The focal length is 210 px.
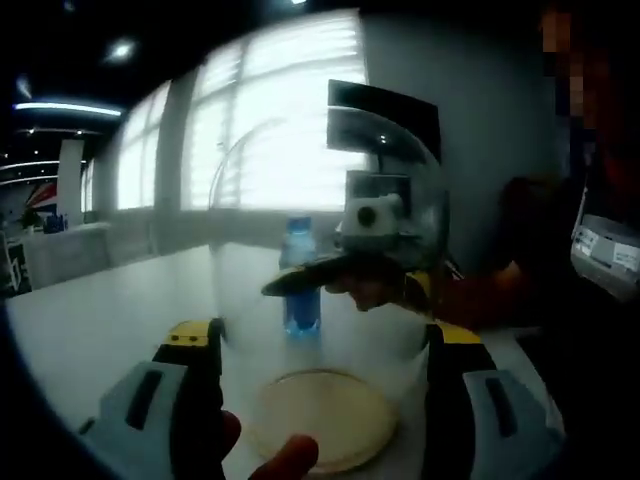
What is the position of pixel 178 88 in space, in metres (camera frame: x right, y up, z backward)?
(-1.822, 1.807, -1.691)

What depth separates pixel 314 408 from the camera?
6.98 inches

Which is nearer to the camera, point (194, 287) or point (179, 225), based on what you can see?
point (194, 287)

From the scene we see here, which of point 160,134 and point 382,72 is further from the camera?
point 160,134

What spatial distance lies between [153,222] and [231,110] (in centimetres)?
160.2

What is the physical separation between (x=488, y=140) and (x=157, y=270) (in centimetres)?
183.5

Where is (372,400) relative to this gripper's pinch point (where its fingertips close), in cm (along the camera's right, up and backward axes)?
(6.0, -14.9, -6.3)

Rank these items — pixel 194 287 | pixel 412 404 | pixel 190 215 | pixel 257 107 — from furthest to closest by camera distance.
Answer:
1. pixel 190 215
2. pixel 257 107
3. pixel 194 287
4. pixel 412 404

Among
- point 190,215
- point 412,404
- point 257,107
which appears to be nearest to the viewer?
point 412,404

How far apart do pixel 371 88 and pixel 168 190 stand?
7.026 feet

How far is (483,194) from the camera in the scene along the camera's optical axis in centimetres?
98.8

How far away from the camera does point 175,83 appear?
1707 millimetres

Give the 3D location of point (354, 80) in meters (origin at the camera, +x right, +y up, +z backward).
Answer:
(0.212, 1.057, -1.180)

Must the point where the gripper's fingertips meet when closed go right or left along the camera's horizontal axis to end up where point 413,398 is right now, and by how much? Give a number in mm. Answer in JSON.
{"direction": "right", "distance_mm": 117}

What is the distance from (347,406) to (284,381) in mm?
88

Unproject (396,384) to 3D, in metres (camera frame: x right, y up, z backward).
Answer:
(0.099, -0.207, -0.221)

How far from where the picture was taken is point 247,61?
4.596 ft

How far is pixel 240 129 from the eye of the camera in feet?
4.83

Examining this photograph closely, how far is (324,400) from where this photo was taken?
19.1 cm

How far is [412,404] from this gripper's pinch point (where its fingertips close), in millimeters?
206

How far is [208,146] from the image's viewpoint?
5.188 feet

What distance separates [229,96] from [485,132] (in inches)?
80.58

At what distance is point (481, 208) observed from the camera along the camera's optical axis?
39.37 inches

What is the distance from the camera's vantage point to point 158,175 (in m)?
1.83

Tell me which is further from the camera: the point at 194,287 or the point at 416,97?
the point at 416,97

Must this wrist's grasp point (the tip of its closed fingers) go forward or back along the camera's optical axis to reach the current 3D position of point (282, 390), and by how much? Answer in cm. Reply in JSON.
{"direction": "forward", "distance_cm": 7.9}

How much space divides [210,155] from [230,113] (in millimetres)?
410
